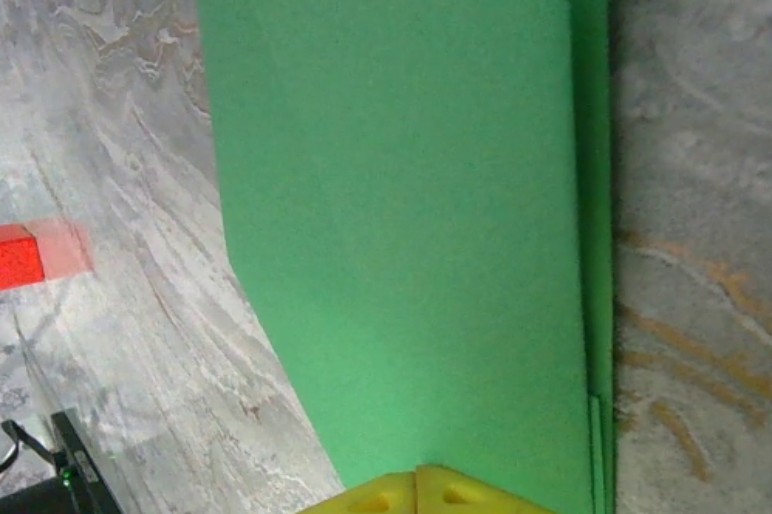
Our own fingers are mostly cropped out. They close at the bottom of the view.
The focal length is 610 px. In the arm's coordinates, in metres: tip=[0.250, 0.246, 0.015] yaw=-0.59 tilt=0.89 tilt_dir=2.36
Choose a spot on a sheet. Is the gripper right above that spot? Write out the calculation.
Sheet: at (393, 194)
Going straight down, the gripper lands at: (436, 489)
Error right in the image ≈ -0.007 m
Error up in the image ≈ 0.046 m
Image right, in the arm's axes = (cos(yaw), sin(yaw)) = (cos(-0.59), sin(-0.59)) = (0.831, -0.556)
Image up, in the arm's axes = (-sin(yaw), cos(yaw)) = (0.556, 0.831)
Move = error right × image right + error up × image up = -0.007 × (0.831, -0.556) + 0.046 × (0.556, 0.831) = (0.020, 0.042) m
New position = tip + move = (0.250, 0.246) + (0.020, 0.042) = (0.270, 0.288) m
Length of the move = √(0.020² + 0.042²) = 0.047 m
Lined up (within 0.02 m)? 0.047 ≥ 0.02, so no
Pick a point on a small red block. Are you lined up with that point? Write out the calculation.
Small red block: at (10, 256)
Going straight down, the gripper lands at: (436, 489)
Error right in the image ≈ -0.375 m
Error up in the image ≈ -0.031 m, ignoring height (the point only appears above the landing spot because of the viewpoint)
Image right, in the arm's axes = (cos(yaw), sin(yaw)) = (cos(-0.59), sin(-0.59)) = (0.831, -0.556)
Image up, in the arm's axes = (-sin(yaw), cos(yaw)) = (0.556, 0.831)
Move = error right × image right + error up × image up = -0.375 × (0.831, -0.556) + (-0.031) × (0.556, 0.831) = (-0.329, 0.183) m
New position = tip + move = (0.250, 0.246) + (-0.329, 0.183) = (-0.079, 0.429) m
Length of the move = √((-0.329)² + 0.183²) = 0.376 m
Lined up (within 0.02 m)? 0.376 ≥ 0.02, so no
